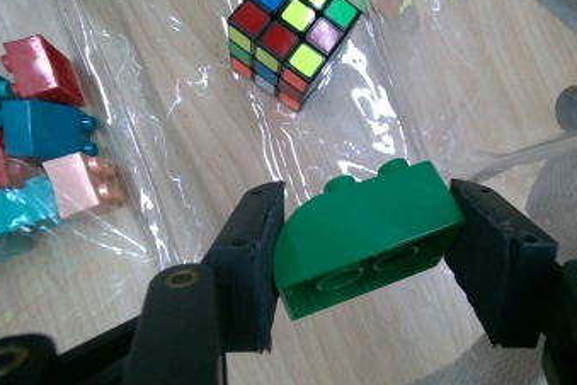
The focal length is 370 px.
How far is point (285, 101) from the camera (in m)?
0.249
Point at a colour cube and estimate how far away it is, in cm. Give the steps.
Pixel: (293, 21)
Opposite edges: (243, 2), (330, 60)
Size in the image = √((330 - 243)² + (60 - 2)²) = 105 px
Physical size ≈ 5.5 cm
Depth = focal length × physical size / size in the image = 370 × 5.5 / 105 = 19.4 cm
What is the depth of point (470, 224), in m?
0.085
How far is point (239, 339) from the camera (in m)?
0.071
